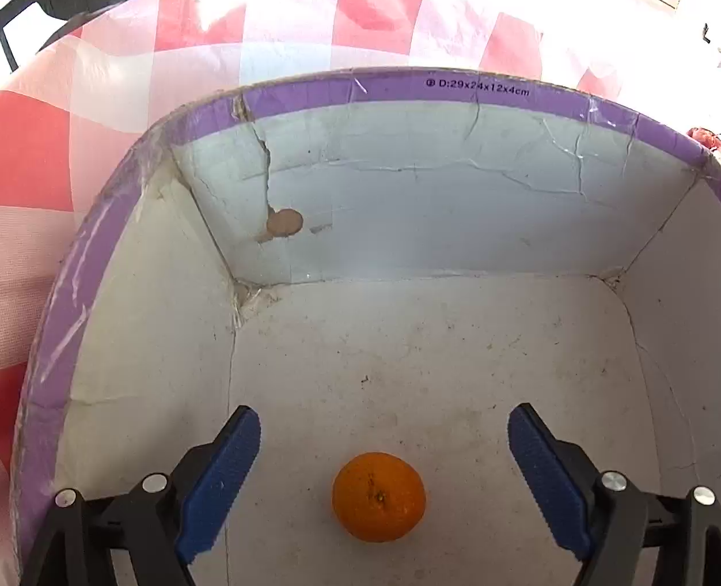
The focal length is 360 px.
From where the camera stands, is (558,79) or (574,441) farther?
(558,79)

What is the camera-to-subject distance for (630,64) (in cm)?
22.8

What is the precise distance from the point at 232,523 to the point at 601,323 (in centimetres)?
24.3

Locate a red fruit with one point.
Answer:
[706, 139]

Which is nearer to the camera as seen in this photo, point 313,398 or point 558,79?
point 313,398

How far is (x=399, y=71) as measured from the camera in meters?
0.128

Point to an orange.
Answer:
(378, 496)

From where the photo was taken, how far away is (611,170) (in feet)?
0.486

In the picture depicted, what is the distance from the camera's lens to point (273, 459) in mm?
161

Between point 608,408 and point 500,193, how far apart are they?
0.454 ft

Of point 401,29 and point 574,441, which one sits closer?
point 574,441

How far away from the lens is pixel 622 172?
0.480ft

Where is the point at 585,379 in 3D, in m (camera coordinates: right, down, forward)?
(0.129, 0.048, 0.171)

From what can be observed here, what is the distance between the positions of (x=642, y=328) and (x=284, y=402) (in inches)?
8.71

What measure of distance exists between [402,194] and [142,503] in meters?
0.173

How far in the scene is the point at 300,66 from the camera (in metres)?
0.209

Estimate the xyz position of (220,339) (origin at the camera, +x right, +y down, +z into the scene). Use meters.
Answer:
(-0.077, 0.024, 0.182)

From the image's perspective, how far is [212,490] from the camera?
75 mm

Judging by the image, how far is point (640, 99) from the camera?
0.853 feet
